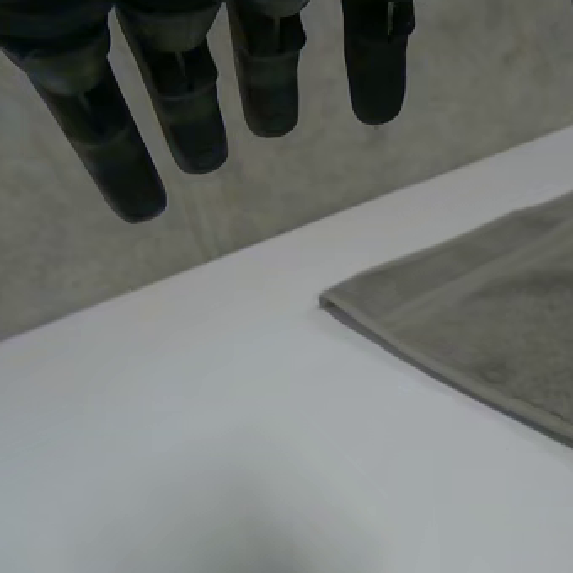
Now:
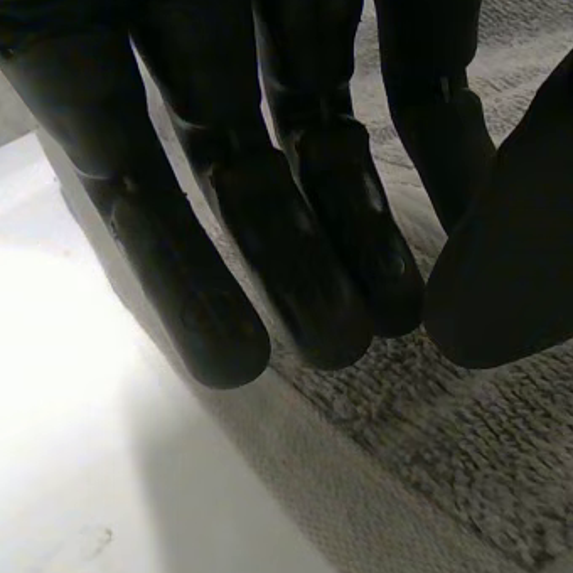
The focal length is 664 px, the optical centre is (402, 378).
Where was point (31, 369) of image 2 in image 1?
out of view
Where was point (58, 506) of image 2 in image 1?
out of view
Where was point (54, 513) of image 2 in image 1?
out of view
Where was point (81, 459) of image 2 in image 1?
out of view
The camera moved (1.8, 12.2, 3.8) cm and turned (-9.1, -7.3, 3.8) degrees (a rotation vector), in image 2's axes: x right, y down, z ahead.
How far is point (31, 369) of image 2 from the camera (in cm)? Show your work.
Same point in image 1: out of view, so can't triangulate
Estimated depth ≈ 21.2 cm
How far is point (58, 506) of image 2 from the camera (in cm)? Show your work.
Same point in image 1: out of view, so can't triangulate
Estimated depth ≈ 15.4 cm
